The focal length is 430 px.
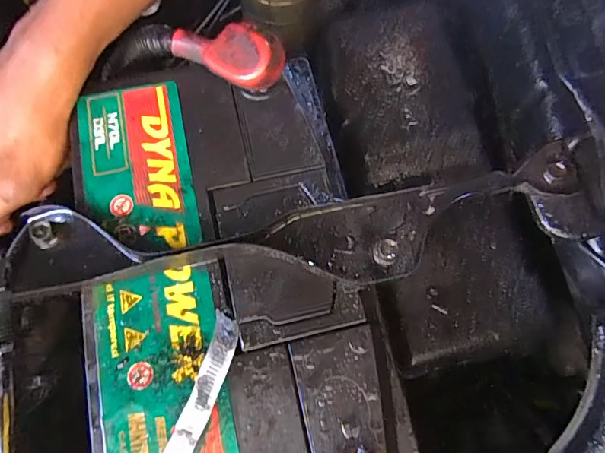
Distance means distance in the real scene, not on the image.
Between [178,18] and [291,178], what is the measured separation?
244 millimetres

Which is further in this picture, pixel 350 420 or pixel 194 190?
pixel 194 190

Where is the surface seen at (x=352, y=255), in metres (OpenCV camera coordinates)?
(0.030, 0.017, 0.259)

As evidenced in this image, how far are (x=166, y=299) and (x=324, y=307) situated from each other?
0.09 m

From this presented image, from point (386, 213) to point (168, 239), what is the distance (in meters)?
0.14

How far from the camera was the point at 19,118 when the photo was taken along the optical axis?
26.7 centimetres

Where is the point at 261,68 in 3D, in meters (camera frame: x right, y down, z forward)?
(-0.025, -0.098, 0.267)

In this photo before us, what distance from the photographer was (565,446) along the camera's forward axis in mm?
239

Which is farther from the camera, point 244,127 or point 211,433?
point 244,127

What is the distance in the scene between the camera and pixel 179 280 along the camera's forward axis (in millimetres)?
251

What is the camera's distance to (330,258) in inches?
10.11

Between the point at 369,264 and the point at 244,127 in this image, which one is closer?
the point at 369,264

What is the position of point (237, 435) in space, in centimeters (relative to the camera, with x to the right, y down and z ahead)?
(-3.4, 10.9, 22.5)

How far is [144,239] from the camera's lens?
0.847 ft

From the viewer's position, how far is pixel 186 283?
250mm

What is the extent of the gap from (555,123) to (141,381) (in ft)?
1.03

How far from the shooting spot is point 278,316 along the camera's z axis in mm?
247

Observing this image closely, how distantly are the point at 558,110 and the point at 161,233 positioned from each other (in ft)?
0.91

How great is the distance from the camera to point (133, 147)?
278mm

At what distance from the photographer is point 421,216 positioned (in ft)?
0.90

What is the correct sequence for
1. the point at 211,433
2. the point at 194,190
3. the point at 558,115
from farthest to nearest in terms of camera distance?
the point at 558,115 → the point at 194,190 → the point at 211,433

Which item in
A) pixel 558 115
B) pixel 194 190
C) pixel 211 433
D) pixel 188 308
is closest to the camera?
pixel 211 433

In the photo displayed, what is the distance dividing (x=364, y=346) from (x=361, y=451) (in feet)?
0.17
